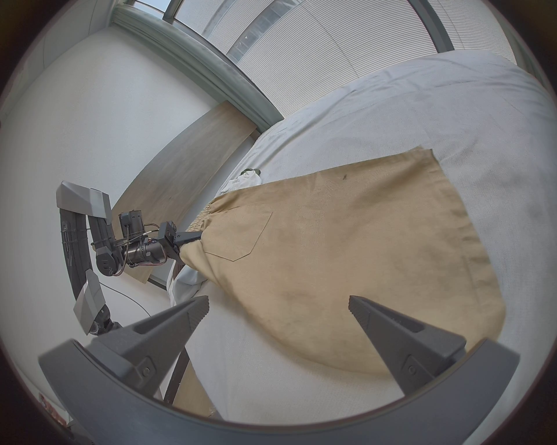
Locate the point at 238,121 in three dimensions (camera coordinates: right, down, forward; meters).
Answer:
(-0.341, -0.886, 1.139)

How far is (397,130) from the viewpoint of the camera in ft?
0.697

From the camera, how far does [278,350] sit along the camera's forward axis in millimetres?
152

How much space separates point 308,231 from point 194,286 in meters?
0.383

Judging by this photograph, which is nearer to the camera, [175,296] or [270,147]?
[175,296]

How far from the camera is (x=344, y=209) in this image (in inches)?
6.76

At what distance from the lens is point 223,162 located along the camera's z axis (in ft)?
3.398

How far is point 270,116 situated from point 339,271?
1376 millimetres

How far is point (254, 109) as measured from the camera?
1.086 meters

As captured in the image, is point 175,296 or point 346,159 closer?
point 346,159

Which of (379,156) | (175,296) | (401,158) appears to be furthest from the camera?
(175,296)

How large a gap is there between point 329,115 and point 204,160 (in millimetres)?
857

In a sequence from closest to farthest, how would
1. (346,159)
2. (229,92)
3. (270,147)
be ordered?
(346,159) → (270,147) → (229,92)

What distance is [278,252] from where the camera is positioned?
19.2 cm

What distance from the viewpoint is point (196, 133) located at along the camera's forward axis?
3.013 feet

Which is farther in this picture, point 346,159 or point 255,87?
point 255,87

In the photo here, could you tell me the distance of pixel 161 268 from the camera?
0.789 meters

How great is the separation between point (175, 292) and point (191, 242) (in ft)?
0.711

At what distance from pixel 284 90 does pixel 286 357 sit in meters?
1.502

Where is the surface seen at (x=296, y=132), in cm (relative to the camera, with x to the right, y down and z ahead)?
(7.5, -37.6, 56.8)

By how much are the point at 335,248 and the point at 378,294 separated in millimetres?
64

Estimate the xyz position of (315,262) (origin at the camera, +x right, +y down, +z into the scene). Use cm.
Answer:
(4.1, 4.3, 16.0)

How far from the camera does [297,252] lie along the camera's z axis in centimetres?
17.8
